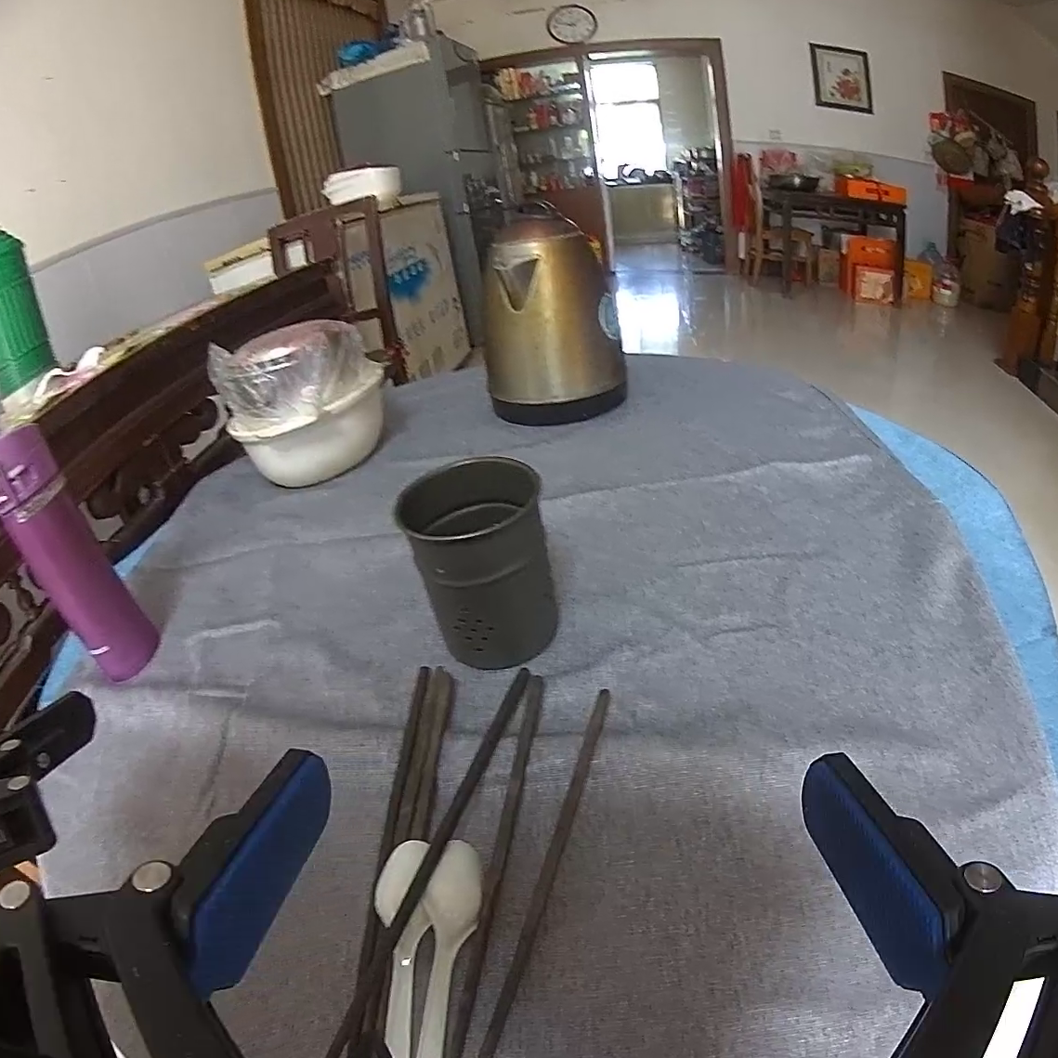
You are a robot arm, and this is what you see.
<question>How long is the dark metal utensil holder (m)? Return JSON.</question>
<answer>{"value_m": 0.124}</answer>
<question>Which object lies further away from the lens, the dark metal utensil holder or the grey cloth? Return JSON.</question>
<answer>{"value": "grey cloth"}</answer>
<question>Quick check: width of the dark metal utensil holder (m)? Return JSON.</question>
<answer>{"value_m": 0.072}</answer>
